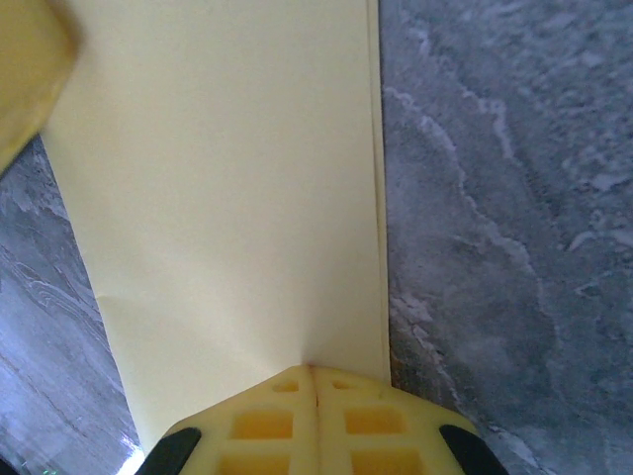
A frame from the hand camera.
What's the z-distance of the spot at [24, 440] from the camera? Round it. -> Roughly 29 centimeters.
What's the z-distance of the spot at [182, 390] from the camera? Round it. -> Roughly 13 centimeters.
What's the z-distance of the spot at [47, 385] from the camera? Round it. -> Roughly 20 centimeters.
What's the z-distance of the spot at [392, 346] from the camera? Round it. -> Roughly 8 centimeters.
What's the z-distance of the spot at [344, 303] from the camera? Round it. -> Roughly 8 centimeters.
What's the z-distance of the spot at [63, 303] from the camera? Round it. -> Roughly 14 centimeters.
